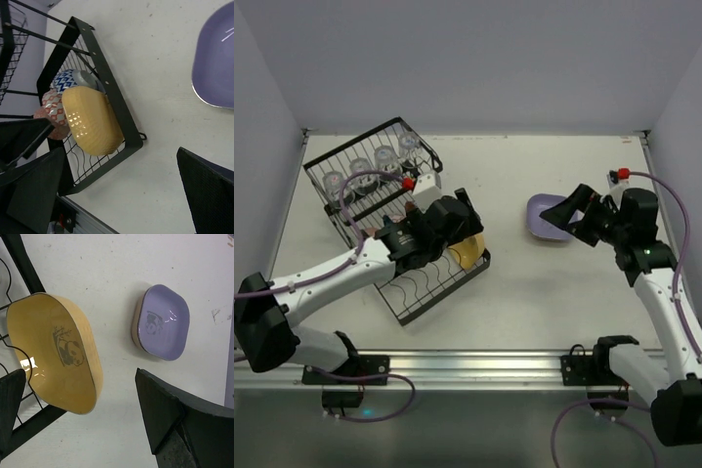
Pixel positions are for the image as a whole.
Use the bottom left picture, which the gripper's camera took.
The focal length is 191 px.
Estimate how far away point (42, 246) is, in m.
0.31
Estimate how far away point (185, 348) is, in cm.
48.9
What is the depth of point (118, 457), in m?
0.39
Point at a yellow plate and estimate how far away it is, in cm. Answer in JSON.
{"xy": [56, 356], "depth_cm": 26.3}
